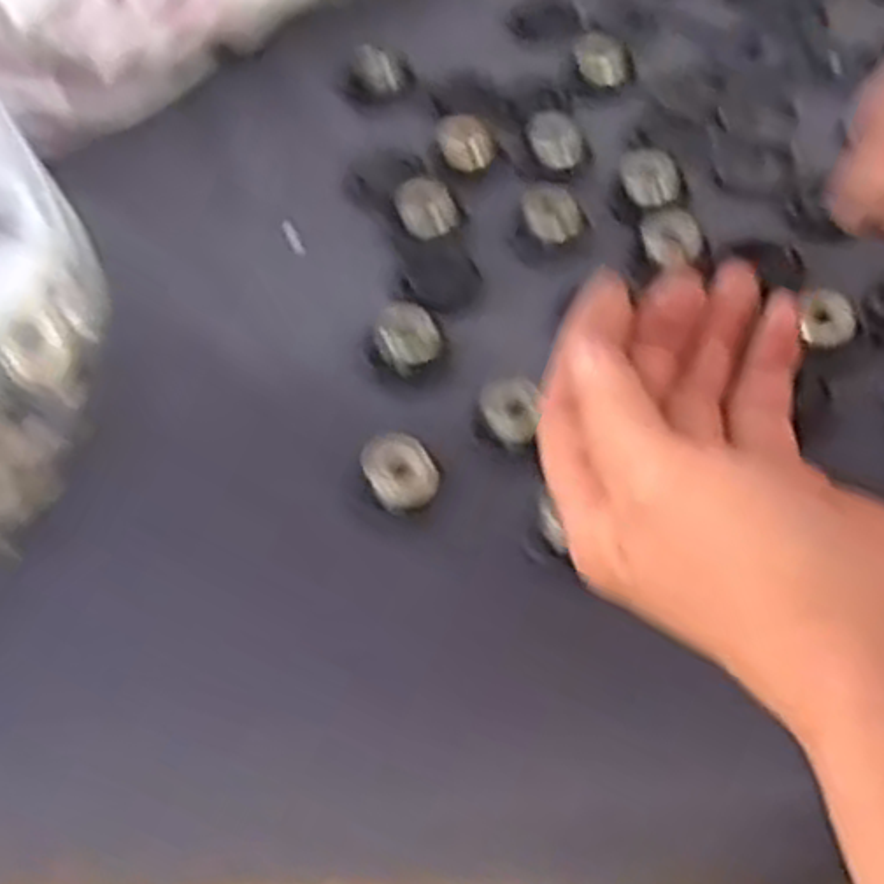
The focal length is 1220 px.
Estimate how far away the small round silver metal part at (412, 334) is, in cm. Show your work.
Opposite edges: (388, 303), (426, 366)
Physical size ~ 2.7 cm
Size in pixels = sqrt((426 - 388)**2 + (366 - 303)**2) = 74 px
Depth = focal length * physical size / size in pixels = 1220 * 2.7 / 74 = 44.5 cm
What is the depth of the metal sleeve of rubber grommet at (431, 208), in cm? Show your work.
Opposite edges: (412, 177), (440, 237)
Physical size ~ 2.6 cm
Size in pixels = sqrt((440 - 412)**2 + (237 - 177)**2) = 66 px
Depth = focal length * physical size / size in pixels = 1220 * 2.6 / 66 = 48.1 cm
